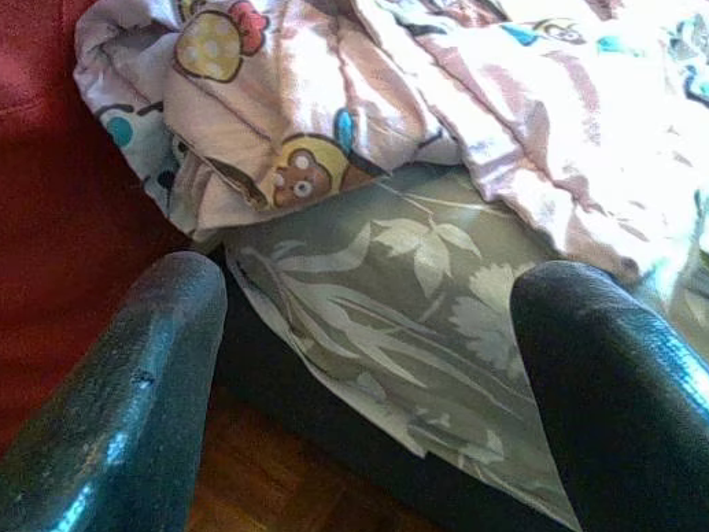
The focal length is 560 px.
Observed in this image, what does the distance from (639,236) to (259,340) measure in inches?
15.04

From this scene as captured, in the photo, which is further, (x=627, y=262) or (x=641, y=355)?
(x=627, y=262)

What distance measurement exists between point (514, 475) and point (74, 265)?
470 mm

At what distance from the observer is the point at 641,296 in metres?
0.388

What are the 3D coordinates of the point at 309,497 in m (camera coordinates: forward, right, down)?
(0.670, -0.057, 0.283)

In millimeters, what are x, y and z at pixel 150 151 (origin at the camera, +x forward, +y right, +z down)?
(466, -179, -99)

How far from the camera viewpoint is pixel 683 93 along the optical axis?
53.8 centimetres

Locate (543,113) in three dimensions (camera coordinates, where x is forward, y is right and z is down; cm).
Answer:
(44.9, 15.4, -12.5)

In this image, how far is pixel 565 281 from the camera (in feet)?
0.298

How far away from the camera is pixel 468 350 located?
1.445ft

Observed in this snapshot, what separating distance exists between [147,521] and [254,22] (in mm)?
441

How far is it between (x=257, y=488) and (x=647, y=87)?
2.025ft

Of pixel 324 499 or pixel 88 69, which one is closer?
pixel 88 69

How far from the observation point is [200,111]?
0.433m

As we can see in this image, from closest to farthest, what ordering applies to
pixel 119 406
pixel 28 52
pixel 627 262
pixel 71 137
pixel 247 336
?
pixel 119 406 < pixel 627 262 < pixel 28 52 < pixel 71 137 < pixel 247 336

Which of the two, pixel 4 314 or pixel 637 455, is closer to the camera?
pixel 637 455

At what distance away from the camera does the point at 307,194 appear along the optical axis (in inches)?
15.90

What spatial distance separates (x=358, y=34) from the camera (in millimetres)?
445

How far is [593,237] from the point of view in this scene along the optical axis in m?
0.383

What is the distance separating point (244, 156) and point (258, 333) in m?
0.230

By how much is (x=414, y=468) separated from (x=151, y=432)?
55.8 centimetres

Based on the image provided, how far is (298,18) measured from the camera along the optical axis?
0.442 metres

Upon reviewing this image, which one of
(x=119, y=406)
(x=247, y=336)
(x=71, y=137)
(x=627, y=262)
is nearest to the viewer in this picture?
(x=119, y=406)
